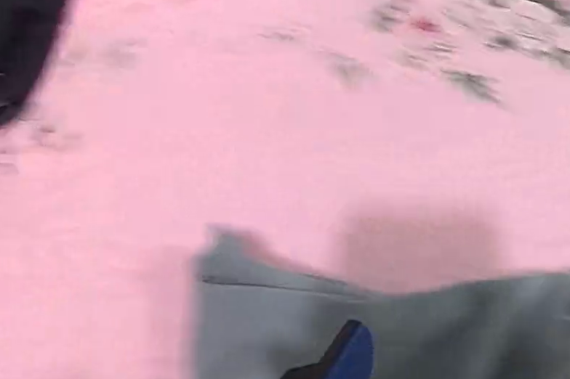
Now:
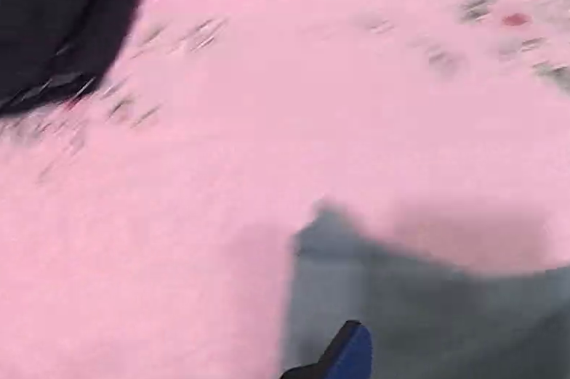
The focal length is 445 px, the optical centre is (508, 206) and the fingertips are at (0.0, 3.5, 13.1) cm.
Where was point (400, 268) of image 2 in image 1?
[298, 288]
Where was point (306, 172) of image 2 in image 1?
[218, 192]
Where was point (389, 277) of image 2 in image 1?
[290, 298]
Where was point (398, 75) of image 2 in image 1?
[308, 87]
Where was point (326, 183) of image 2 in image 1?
[237, 202]
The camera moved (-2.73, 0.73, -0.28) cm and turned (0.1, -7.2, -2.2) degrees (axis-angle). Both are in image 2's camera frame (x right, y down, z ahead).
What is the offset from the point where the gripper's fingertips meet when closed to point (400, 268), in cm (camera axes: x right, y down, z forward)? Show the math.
Match in image 1: (298, 288)
Lens distortion: too large to triangulate
Depth by eye ≈ 23.8 cm
Right of the camera ≈ -6.0 cm
Down from the camera ≈ 3.4 cm
From the fingertips = (right, down, depth) - fingertips = (-6.0, 3.4, 23.8) - (0.0, 3.5, 13.1) = (-6.0, -0.1, 10.7) cm
Would the fingertips close on that exact spot? no
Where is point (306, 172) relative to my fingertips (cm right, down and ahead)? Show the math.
Match in image 1: (218, 192)
Lens distortion: too large to triangulate
Depth by eye ≈ 27.5 cm
Right of the camera ≈ -13.5 cm
Down from the camera ≈ -2.3 cm
From the fingertips = (right, down, depth) - fingertips = (-13.5, -2.3, 27.5) - (0.0, 3.5, 13.1) = (-13.5, -5.8, 14.4) cm
Would the fingertips close on that exact spot? no
